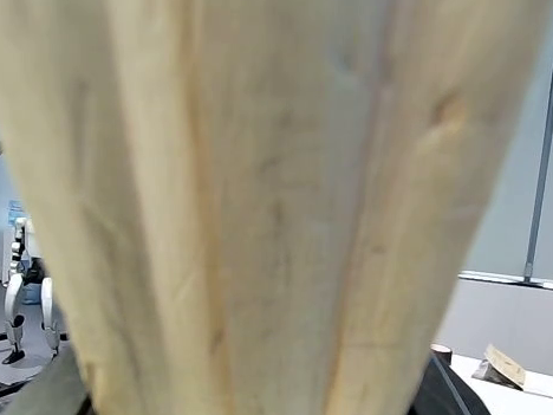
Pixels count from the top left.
What's the distance from my viewpoint to the point at (25, 103)? (in centimetres) Number only. Answer: 4.0
Camera distance of the point at (331, 284)? (in centimetres) Number only. Answer: 4.6
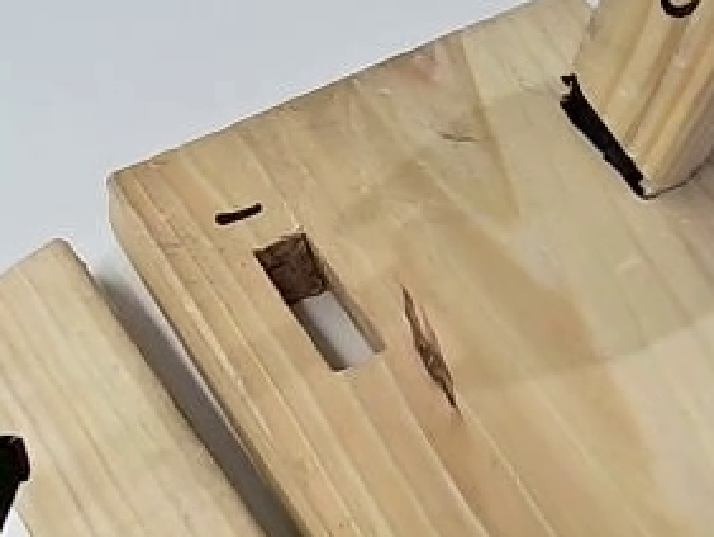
What's the distance from my viewpoint to the point at (593, 378)? (in centimetres) Number only. Answer: 15.8
Camera distance of the point at (213, 378)? (in centimetres) Number only. Answer: 16.0
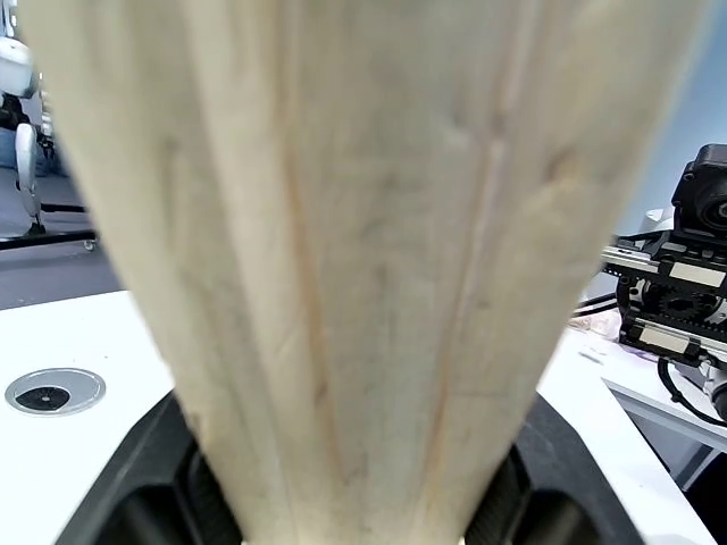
What's the distance from my viewpoint to the point at (151, 379)? (in centimetres) Number only. Answer: 30.6
Camera distance of the point at (582, 451)? (in centimetres) Number only. Answer: 5.5
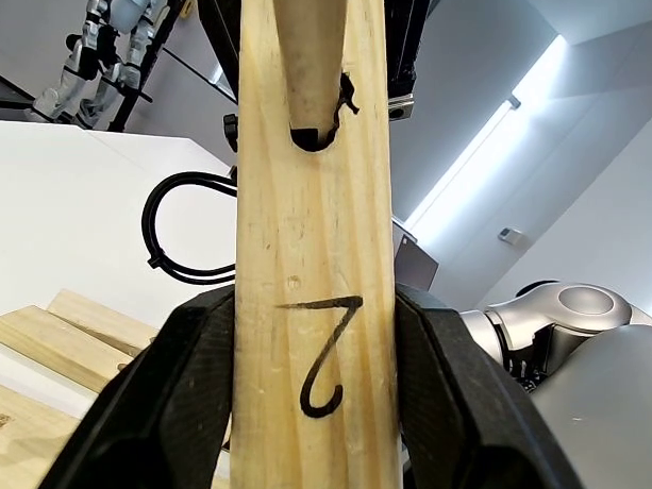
What's the distance from my viewpoint to the point at (368, 297)? (in centimetres) Number only. Answer: 7.9
Camera distance of the point at (589, 391)? (in centimetres) Number only. Answer: 19.9
